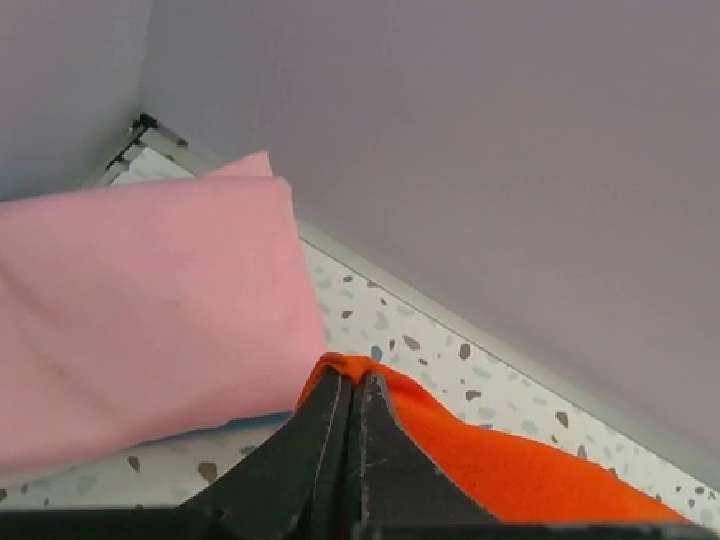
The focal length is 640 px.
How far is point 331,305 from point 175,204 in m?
0.21

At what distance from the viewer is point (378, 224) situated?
25.78 inches

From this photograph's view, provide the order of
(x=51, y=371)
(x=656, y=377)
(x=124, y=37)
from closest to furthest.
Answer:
(x=51, y=371), (x=124, y=37), (x=656, y=377)

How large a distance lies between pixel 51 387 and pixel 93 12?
27.7 cm

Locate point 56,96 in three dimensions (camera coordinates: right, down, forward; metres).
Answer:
(-0.236, -0.135, 0.510)

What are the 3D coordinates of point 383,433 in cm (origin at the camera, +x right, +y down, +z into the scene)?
(0.4, 2.6, 10.2)

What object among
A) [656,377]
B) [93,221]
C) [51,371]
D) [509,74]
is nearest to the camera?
[51,371]

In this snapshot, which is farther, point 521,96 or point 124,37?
point 124,37

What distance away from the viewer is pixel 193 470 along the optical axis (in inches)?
19.89

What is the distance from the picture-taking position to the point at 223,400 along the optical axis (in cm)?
43.1

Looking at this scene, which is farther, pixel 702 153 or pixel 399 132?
pixel 399 132

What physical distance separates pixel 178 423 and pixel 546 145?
0.35 meters

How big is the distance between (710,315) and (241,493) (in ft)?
1.95

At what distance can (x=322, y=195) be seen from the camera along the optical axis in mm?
655

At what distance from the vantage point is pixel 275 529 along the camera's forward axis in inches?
2.55

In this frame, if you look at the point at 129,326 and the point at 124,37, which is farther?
the point at 124,37

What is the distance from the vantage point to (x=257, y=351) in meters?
0.45

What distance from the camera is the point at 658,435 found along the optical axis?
0.70m

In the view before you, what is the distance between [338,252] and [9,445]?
36.1 centimetres

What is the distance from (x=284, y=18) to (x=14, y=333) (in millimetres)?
314

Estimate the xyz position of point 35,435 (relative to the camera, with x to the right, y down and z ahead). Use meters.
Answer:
(-0.193, 0.099, 0.388)

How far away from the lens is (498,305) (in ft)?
2.20

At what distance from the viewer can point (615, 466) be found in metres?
0.66
